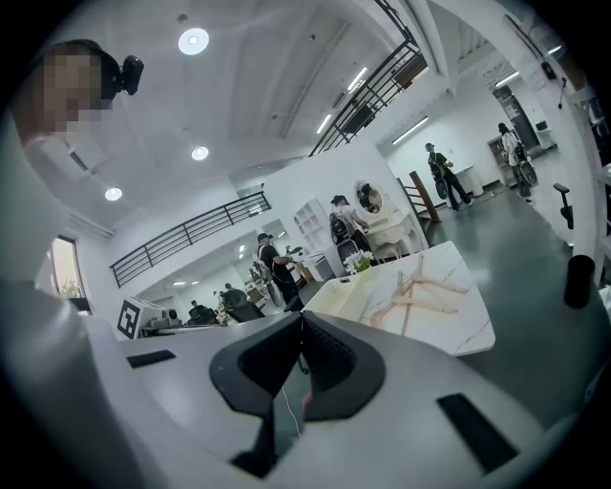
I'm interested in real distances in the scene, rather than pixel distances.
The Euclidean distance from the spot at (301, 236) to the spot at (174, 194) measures 4.53m.
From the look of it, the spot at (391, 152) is 3.39m from the camera.
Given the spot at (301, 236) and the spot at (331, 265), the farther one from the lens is the spot at (301, 236).
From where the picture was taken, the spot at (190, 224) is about 3.85m away.
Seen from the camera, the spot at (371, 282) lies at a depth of 0.85m.
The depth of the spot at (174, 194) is 3.74m.
